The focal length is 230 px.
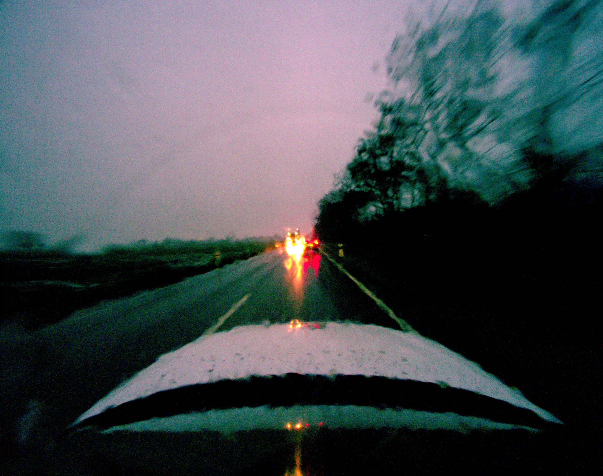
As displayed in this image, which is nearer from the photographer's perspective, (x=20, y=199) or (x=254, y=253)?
(x=20, y=199)

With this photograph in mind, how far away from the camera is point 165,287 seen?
801 cm

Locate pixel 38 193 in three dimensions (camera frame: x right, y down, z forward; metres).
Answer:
(-8.86, -1.43, 7.49)

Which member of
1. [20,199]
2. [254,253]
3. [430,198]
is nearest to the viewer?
[20,199]

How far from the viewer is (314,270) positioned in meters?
22.8

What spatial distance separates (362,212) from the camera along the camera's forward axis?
33.4m

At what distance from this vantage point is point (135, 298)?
661cm

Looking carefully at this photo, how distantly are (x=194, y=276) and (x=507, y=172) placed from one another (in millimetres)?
16591

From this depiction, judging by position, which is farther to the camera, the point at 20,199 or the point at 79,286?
the point at 79,286

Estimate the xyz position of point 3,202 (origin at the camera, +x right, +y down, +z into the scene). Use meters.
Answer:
(-9.36, -1.06, 7.00)

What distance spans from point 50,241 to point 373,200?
2280 cm

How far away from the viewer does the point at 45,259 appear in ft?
24.9

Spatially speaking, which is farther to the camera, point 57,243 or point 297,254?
point 297,254

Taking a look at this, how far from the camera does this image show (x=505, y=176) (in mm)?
11669

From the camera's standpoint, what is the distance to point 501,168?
1204 centimetres

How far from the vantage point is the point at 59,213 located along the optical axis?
7.80 metres

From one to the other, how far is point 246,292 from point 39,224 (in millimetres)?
7532

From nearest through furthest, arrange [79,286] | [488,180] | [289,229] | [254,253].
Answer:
[488,180]
[79,286]
[254,253]
[289,229]

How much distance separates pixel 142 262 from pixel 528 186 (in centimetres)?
4780

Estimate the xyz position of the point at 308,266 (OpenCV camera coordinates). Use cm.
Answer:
(28, 291, 2266)

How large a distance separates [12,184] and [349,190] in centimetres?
2113

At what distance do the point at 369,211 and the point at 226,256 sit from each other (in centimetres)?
2377

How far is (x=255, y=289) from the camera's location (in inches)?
267
